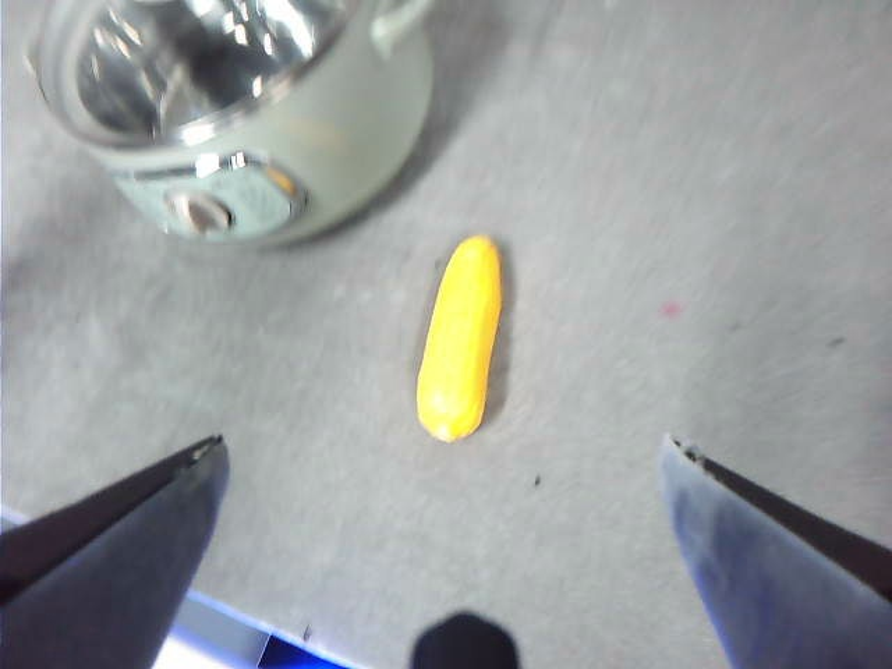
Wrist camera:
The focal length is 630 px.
the corn distance to camera ... 37 cm
